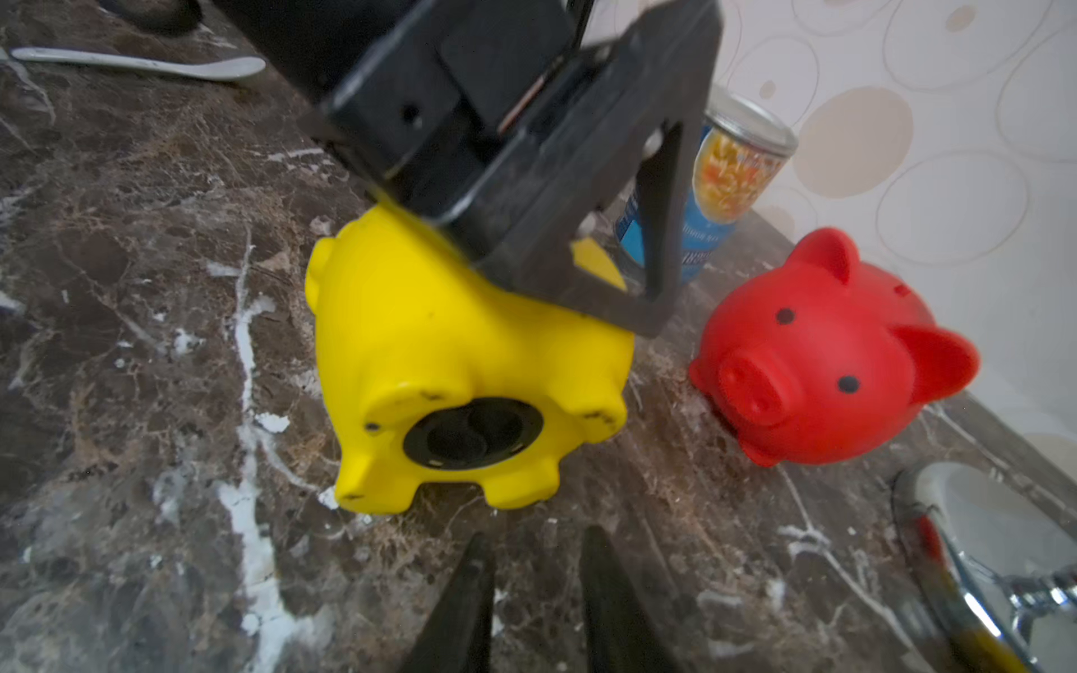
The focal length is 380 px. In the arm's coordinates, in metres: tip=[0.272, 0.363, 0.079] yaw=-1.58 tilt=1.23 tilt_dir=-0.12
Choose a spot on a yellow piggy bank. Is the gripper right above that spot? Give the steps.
Yellow piggy bank: at (473, 379)
Spot straight below the gripper: (483, 602)
Error right in the picture: about -0.025 m
Error up in the picture: about 0.028 m
Picture right, in the arm's axes = (cos(yaw), sin(yaw)) = (cos(-1.58), sin(-1.58)) = (-0.009, -1.000)
Picture up, in the arm's axes = (-sin(yaw), cos(yaw)) = (1.000, -0.009)
Move = error right * picture right + error up * picture up = -0.025 * (-0.009, -1.000) + 0.028 * (1.000, -0.009) = (0.028, 0.025) m
Target = tip + move = (0.272, 0.363) + (0.028, 0.025) = (0.300, 0.388) m
Length of the move = sqrt(0.028^2 + 0.025^2) = 0.038 m
Lined up (within 0.02 m)? 0.038 >= 0.02, so no
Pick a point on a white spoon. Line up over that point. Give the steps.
White spoon: at (237, 68)
Spot straight below the gripper: (483, 602)
Error right in the picture: about -0.222 m
Error up in the picture: about 0.291 m
Picture right, in the arm's axes = (cos(yaw), sin(yaw)) = (cos(-1.58), sin(-1.58)) = (-0.009, -1.000)
Picture up, in the arm's axes = (-sin(yaw), cos(yaw)) = (1.000, -0.009)
Move = error right * picture right + error up * picture up = -0.222 * (-0.009, -1.000) + 0.291 * (1.000, -0.009) = (0.293, 0.219) m
Target = tip + move = (0.272, 0.363) + (0.293, 0.219) = (0.565, 0.582) m
Length of the move = sqrt(0.293^2 + 0.219^2) = 0.366 m
Lined up before the move (within 0.02 m)? 0.366 >= 0.02, so no
